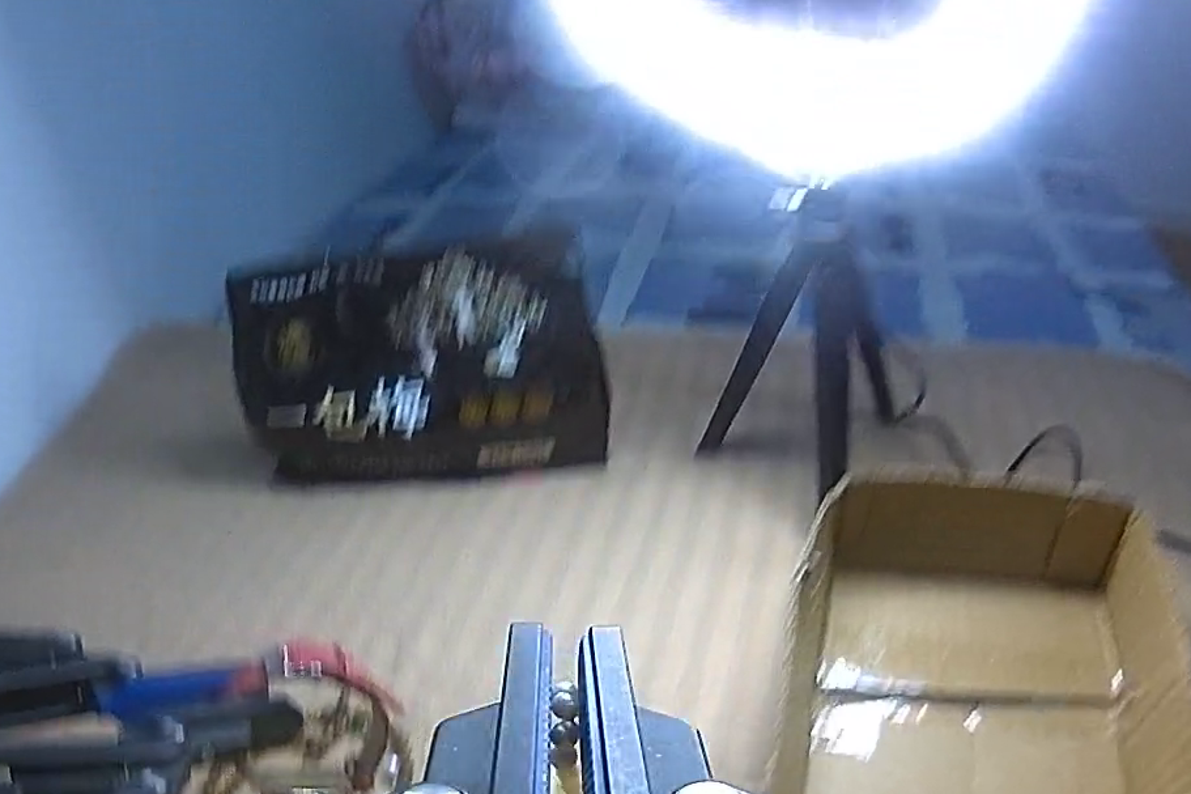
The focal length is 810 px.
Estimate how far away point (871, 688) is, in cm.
34.2
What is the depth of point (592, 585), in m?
0.43
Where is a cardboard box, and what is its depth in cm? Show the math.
Position in the image: (459, 360)
Endpoints: (408, 253), (432, 477)
Size in pixels = √((432 − 408)² + (477 − 253)²) = 225 px
Actual size ≈ 14.5 cm
Distance from the camera = focal length × actual size ÷ size in pixels = 810 × 14.5 ÷ 225 = 52.2 cm
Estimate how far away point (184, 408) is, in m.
0.65
